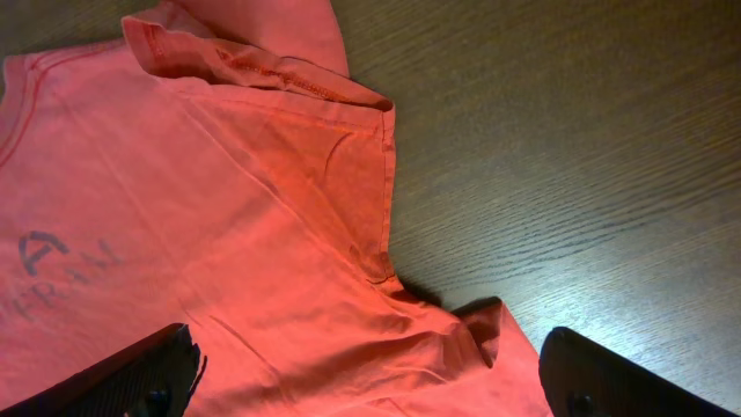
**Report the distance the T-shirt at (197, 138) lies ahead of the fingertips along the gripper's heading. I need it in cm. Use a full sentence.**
For the fingertips to be even with the T-shirt at (197, 138), the arm must advance 19.6 cm.

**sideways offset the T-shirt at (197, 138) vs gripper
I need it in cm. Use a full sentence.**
Taken left-right from the claw, the T-shirt at (197, 138) is located 12.5 cm left.

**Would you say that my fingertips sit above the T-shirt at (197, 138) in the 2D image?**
No.

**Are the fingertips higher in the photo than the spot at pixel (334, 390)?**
Yes.

